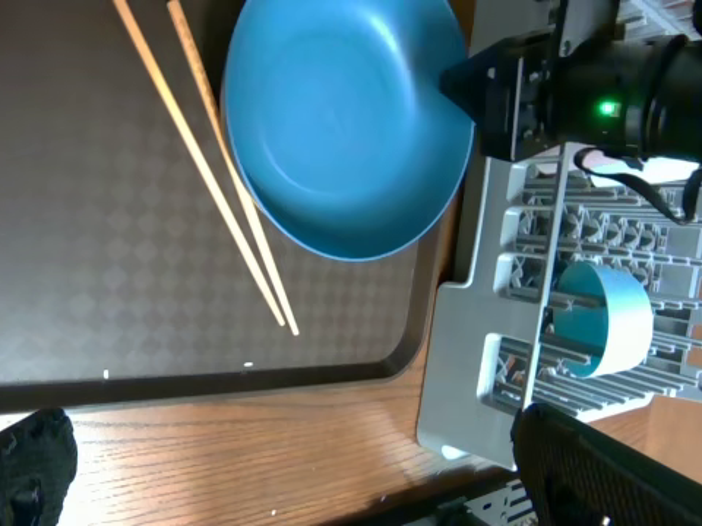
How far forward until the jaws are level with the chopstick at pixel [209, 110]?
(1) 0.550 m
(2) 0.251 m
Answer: 2
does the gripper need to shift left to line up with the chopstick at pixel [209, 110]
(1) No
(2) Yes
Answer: 2
